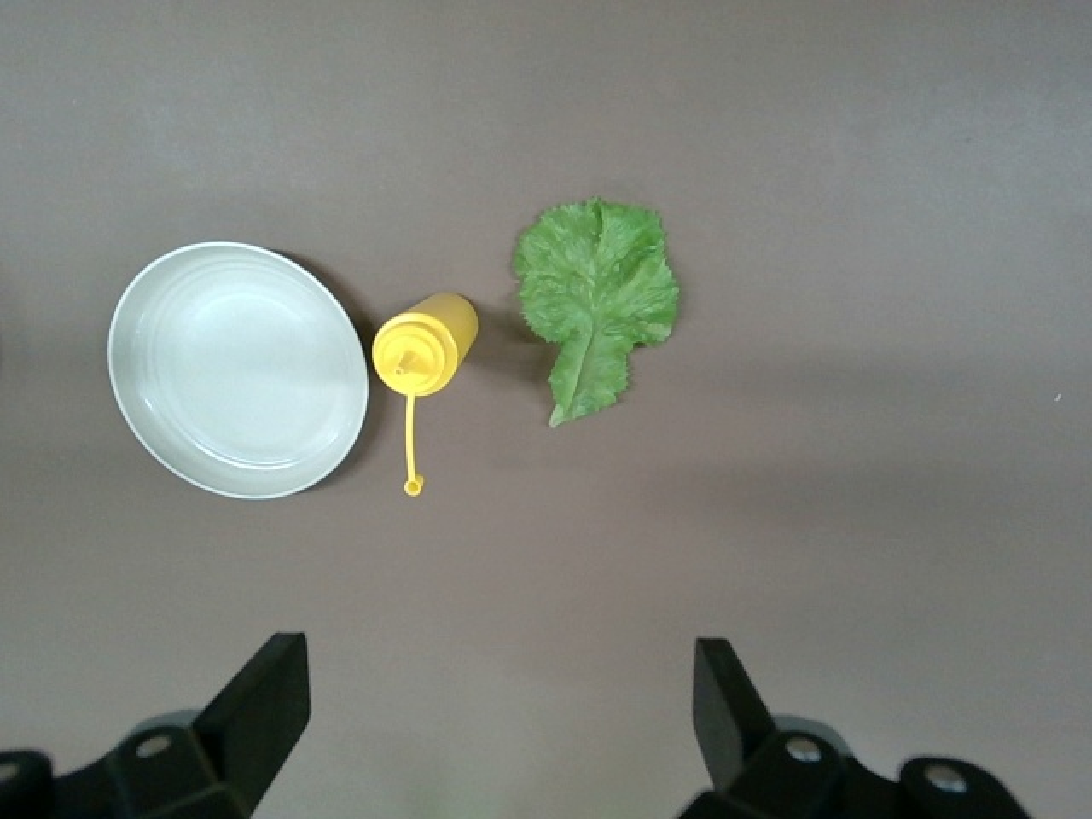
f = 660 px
If this photo were mirrored top-to-bottom, would the leaf appear on the left or right of the yellow squeeze bottle at column 418, row 350? Format: JSON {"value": "right"}
In a mirror-image copy of this photo, is the yellow squeeze bottle at column 418, row 350 to the left or right of the leaf? Format: JSON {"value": "right"}
